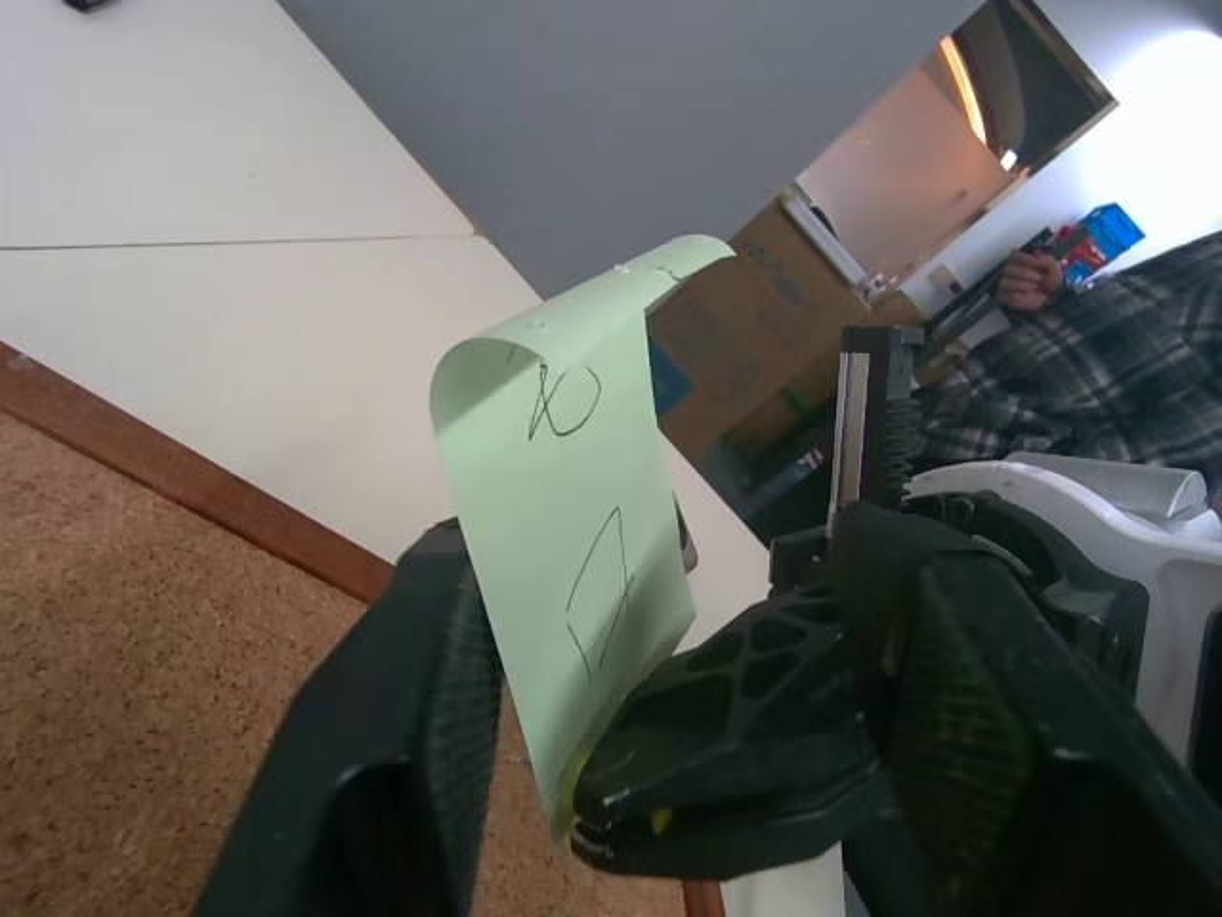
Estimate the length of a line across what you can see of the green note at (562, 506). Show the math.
Real size ≈ 5.8 cm
Edges: (535, 773), (585, 283)
Apparent size = sqrt((585 - 535)^2 + (773 - 283)^2) = 493 px
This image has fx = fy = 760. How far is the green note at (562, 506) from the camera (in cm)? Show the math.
Depth = focal length * real size / apparent size = 760 * 5.8 / 493 = 8.9 cm
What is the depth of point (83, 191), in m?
0.26
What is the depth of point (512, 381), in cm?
7.9
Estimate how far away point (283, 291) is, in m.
0.31
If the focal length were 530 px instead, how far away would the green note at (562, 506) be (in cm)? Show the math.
Depth = focal length * real size / apparent size = 530 * 5.8 / 493 = 6.2 cm
